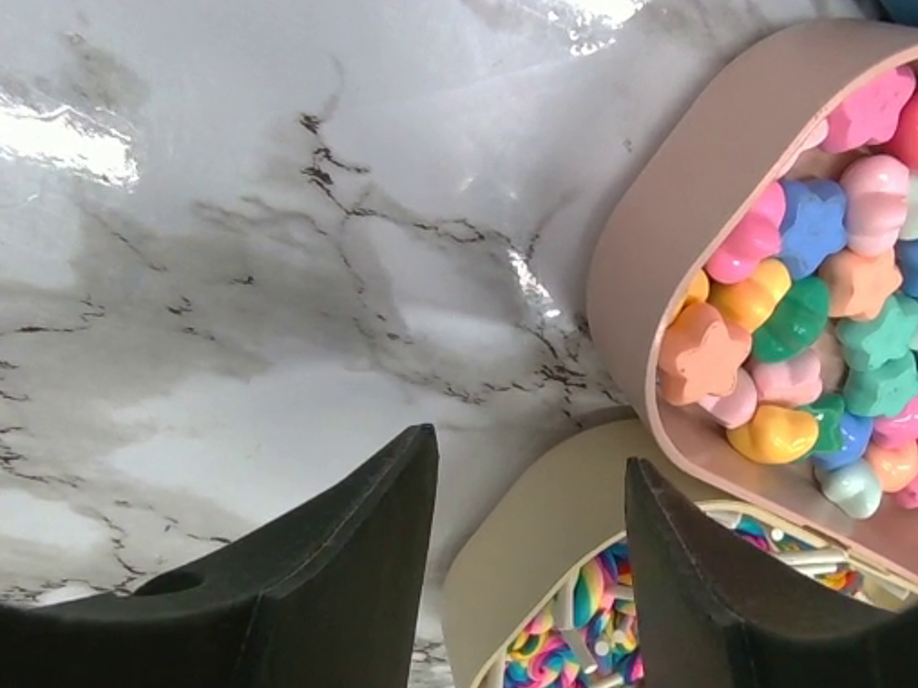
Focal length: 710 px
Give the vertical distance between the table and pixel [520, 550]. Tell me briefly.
Relative to the table, the height of pixel [520, 550] is 2.8 cm.
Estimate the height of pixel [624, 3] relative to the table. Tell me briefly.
Measured up from the table, pixel [624, 3] is at 0.0 cm.
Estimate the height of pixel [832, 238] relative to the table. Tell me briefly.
Pixel [832, 238] is 2.0 cm above the table.
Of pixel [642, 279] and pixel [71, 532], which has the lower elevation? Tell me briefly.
The one that's lower is pixel [71, 532].
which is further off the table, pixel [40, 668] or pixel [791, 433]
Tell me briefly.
Of pixel [40, 668] and pixel [791, 433], pixel [40, 668] is higher.
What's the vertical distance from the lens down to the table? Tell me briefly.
The camera is 14.6 cm above the table.
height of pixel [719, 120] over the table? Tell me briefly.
Pixel [719, 120] is 2.0 cm above the table.
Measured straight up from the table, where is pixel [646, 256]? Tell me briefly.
Relative to the table, the height of pixel [646, 256] is 2.9 cm.
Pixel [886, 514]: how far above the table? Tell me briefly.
Relative to the table, the height of pixel [886, 514] is 1.5 cm.
